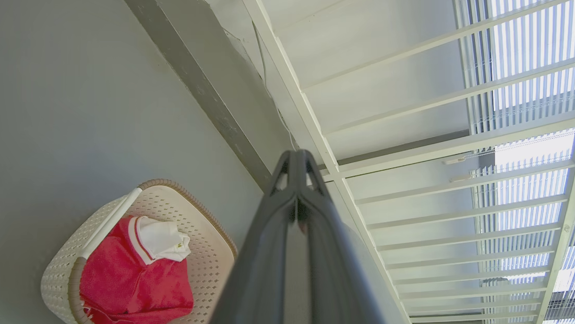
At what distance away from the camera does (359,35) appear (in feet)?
2.874

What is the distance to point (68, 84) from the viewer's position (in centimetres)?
42.9

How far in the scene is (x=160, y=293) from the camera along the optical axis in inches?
16.76

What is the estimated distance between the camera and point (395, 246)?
51.14 inches

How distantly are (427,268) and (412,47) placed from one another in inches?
46.82

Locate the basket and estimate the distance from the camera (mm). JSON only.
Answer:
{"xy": [204, 246], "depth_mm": 525}

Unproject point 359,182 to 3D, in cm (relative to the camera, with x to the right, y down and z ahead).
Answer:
(33.2, 9.1, 119.0)

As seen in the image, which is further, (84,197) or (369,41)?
(369,41)

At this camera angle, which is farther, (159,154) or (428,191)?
(428,191)

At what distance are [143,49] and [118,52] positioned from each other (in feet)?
0.236

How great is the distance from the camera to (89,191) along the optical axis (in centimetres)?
43.4

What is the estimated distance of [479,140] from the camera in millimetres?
840

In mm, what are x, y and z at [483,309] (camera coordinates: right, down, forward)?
(1086, 815, 1407)

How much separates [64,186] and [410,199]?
1152 mm

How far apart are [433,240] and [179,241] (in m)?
1.194

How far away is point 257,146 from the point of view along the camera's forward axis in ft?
2.761

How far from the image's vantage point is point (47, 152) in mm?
387

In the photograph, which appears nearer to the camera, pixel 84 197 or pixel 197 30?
pixel 84 197
